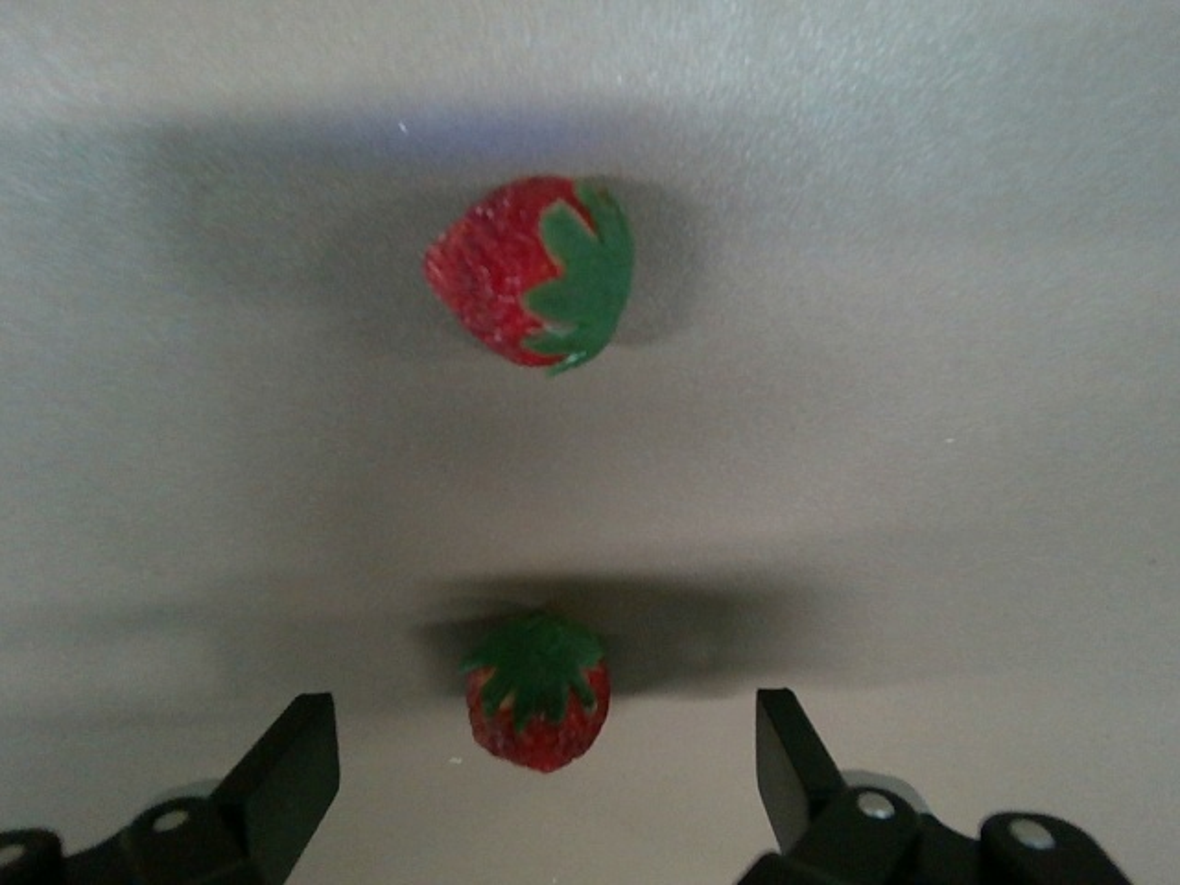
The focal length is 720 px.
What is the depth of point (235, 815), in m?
0.11
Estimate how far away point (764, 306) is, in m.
0.14
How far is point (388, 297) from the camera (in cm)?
13.5
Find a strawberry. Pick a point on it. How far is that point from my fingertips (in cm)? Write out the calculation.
Where the fingertips would meet: at (547, 705), depth ≈ 16.4 cm
Strawberry: at (535, 262), depth ≈ 11.1 cm
Forward = object depth − fingertip depth = 11.1 − 16.4 = -5.3 cm
Right of the fingertips ≈ 0.2 cm
Down from the fingertips ≈ -8.8 cm
Total distance = √(forward² + right² + down²) = √((-5.3)² + 0.2² + (-8.8)²) = 10.3 cm
